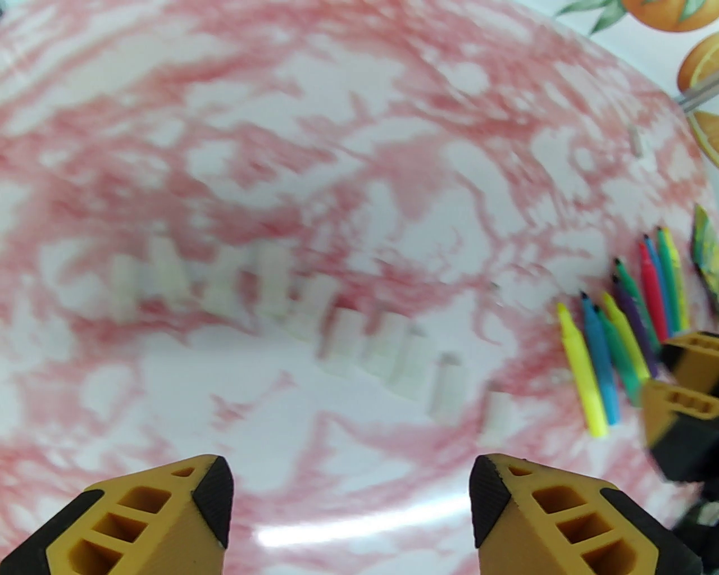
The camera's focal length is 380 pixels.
**Question:** How far does the spot at column 123, row 183 lie from the point of view of this shot? Tell me briefly.
**Answer:** About 19.1 centimetres.

**Question:** Give me the difference in range between the spot at column 436, row 262 and the spot at column 103, row 299, the first being farther. Tell me briefly.
**Answer:** 5.1 centimetres, approximately.

**Question:** If I'm looking through this camera, how far away is the table at column 359, row 113? Tell me briefly.
**Answer:** About 23.4 centimetres from the camera.

**Question:** What's the depth of the spot at column 389, row 432 in this frame? Answer in a sentence.
**Answer:** The depth is 20.6 centimetres.

**Question:** whats closer to the camera the spot at column 631, row 147 or the spot at column 225, row 181
Answer in a sentence.
**Answer:** The spot at column 225, row 181 is nearer the lens.

